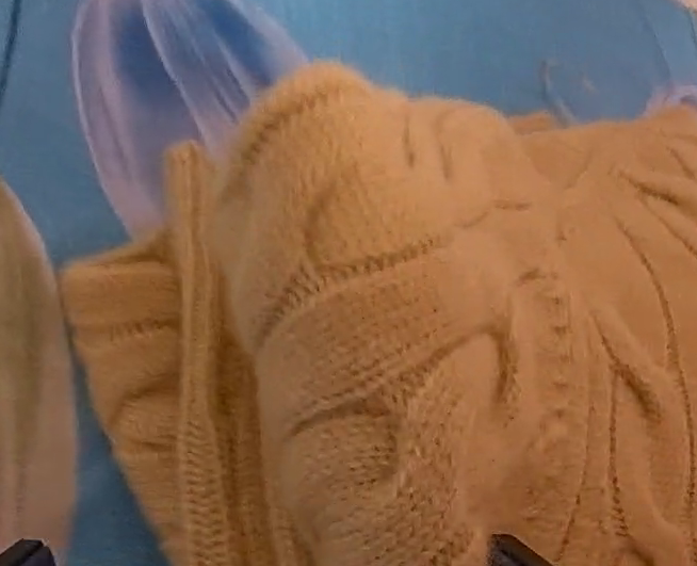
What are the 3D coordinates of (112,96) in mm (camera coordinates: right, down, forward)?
(-68, -56, 220)

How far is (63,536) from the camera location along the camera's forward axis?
0.170 metres

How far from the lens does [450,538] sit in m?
0.142

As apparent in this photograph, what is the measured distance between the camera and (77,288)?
18.9 cm

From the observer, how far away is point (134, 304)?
0.621 ft

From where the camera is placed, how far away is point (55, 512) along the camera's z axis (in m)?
0.171

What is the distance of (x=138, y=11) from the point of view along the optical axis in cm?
23.7

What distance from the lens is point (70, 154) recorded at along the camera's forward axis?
0.205m

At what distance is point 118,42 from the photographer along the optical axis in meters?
0.228

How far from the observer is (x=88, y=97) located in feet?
0.705

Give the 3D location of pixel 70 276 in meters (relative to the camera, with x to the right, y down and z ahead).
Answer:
(-0.070, -0.002, 0.191)

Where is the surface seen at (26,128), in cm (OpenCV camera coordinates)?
(-8.7, -4.4, 19.9)
